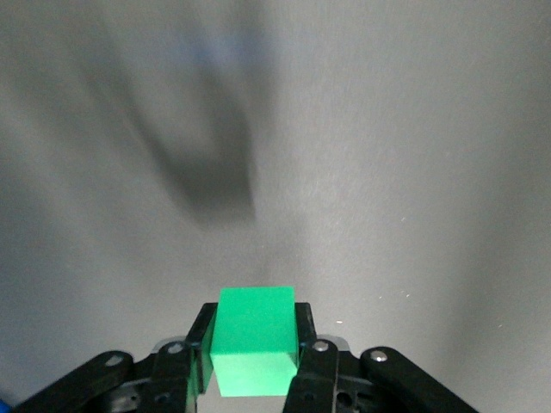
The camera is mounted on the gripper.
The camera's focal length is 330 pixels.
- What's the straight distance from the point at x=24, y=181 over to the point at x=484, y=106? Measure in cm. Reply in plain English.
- A straight line from the point at x=24, y=181 to the point at x=484, y=106 would be 25.2 centimetres long.
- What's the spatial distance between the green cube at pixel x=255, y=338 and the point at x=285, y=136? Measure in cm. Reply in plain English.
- The distance from the green cube at pixel x=255, y=338 to the point at x=285, y=136 is 10.2 centimetres.
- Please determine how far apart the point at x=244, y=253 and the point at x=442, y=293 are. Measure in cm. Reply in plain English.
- Going straight from the point at x=244, y=253 to the point at x=442, y=293 covers 16.3 centimetres.
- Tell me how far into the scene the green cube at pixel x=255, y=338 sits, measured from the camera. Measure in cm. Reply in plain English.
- The z-distance from the camera to the green cube at pixel x=255, y=338 is 13.5 centimetres.
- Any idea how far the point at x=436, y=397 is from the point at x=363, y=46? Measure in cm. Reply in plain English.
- The vector from the point at x=436, y=397 to the point at x=363, y=46 has a length of 14.5 centimetres.
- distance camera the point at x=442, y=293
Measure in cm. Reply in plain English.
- By my estimate, the point at x=442, y=293 is 26.3 centimetres from the camera.
